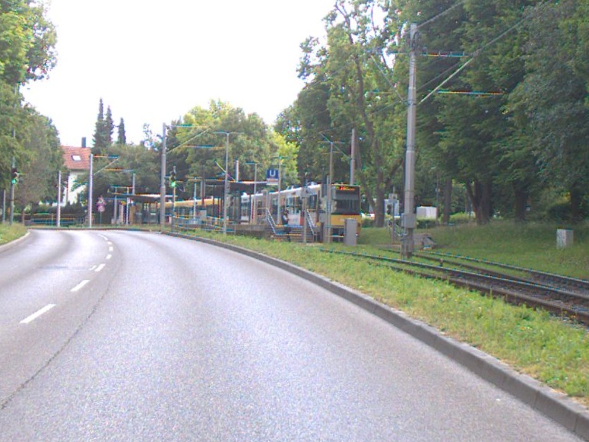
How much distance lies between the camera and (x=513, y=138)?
54.7 meters

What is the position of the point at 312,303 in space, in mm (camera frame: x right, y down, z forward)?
(277, 1188, 18720)

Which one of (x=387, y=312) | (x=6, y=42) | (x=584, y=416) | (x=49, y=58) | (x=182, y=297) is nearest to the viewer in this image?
(x=584, y=416)

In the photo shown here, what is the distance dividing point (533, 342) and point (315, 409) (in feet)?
10.8

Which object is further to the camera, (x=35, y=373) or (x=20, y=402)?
(x=35, y=373)

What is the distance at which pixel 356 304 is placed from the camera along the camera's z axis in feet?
60.7

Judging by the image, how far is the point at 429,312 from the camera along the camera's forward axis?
15.5 m

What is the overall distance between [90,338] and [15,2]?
24274 millimetres

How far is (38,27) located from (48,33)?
0.43 meters

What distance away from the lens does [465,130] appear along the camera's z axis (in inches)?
2275

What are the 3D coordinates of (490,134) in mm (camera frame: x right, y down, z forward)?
(9063, -3814, 56810)

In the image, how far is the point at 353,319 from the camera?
16.0m

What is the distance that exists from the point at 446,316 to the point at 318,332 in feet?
5.07

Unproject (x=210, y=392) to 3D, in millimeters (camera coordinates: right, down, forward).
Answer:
(-666, 1301, 9755)

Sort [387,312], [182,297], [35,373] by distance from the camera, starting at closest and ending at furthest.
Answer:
1. [35,373]
2. [387,312]
3. [182,297]

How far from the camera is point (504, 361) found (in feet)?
35.3

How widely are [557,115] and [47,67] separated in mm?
16787

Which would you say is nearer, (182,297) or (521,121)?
(182,297)

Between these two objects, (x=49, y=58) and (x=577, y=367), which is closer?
(x=577, y=367)

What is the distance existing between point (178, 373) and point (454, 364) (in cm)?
264

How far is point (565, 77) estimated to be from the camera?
136ft

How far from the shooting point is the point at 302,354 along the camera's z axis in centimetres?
1244

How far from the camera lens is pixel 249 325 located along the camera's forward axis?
1536cm
